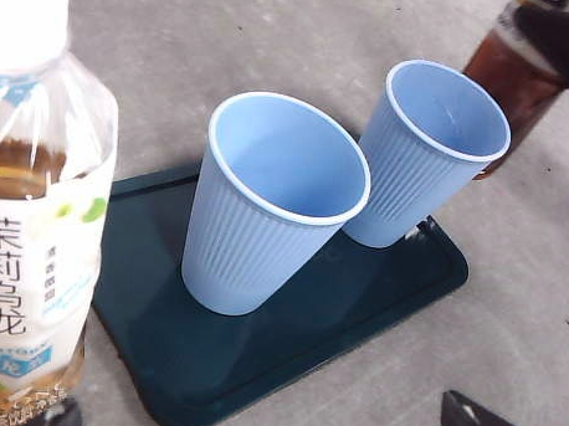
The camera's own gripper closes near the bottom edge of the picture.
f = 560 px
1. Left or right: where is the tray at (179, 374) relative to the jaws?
Left.
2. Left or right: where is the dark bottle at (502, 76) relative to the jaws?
Right.
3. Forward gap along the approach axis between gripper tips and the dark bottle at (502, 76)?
Roughly 301 millimeters.
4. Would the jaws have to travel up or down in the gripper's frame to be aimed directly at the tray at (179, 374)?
Down.
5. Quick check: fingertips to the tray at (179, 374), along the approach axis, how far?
Roughly 163 millimeters.
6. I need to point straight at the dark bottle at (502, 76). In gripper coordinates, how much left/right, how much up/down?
Right by 161 millimeters, up by 63 millimeters.
